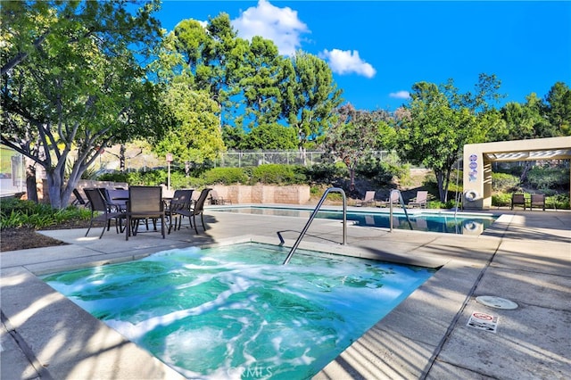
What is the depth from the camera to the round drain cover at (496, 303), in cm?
261.2
